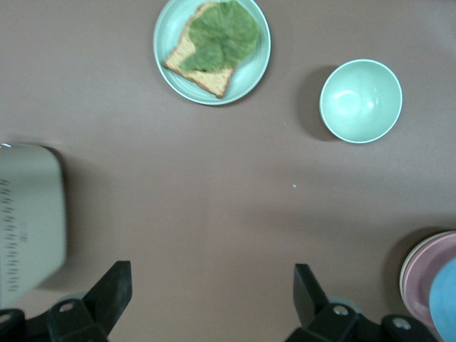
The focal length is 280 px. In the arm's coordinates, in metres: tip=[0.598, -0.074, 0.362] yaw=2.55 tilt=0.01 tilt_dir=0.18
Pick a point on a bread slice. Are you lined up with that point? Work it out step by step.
Bread slice: at (214, 82)
Where the gripper would land: (226, 188)
Offset right in the picture ≈ -0.017 m
Offset up in the picture ≈ 0.190 m
Picture right, in the arm's axes = (cos(yaw), sin(yaw)) = (cos(2.55), sin(2.55)) = (-0.830, 0.558)
Picture up, in the arm's axes = (-sin(yaw), cos(yaw)) = (-0.558, -0.830)
Move = offset right × picture right + offset up × picture up = -0.017 × (-0.830, 0.558) + 0.190 × (-0.558, -0.830) = (-0.092, -0.167) m
Goal = tip + move = (0.598, -0.074) + (-0.092, -0.167) = (0.506, -0.241) m
Length of the move = √((-0.092)² + (-0.167)²) = 0.191 m
Lined up (within 0.02 m)? 0.191 ≥ 0.02, so no
